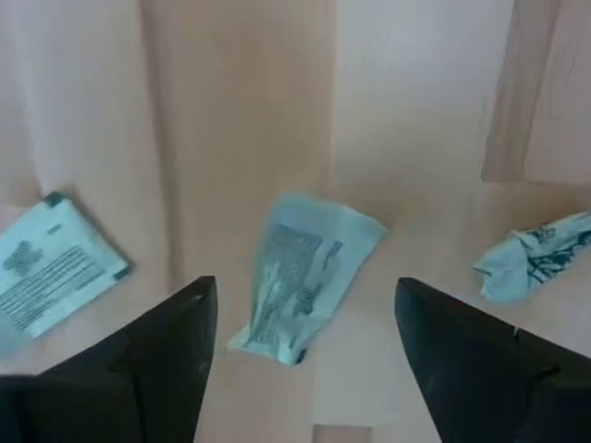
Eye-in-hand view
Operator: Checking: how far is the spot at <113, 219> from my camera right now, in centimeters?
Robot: Around 12.1 cm
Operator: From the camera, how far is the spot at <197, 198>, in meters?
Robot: Around 0.119 m
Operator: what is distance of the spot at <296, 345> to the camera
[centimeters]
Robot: Around 13.3 cm
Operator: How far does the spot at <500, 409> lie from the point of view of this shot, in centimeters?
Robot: Around 6.7 cm
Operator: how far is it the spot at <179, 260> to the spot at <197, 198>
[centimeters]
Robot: Around 2.2 cm
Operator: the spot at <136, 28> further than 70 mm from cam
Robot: Yep
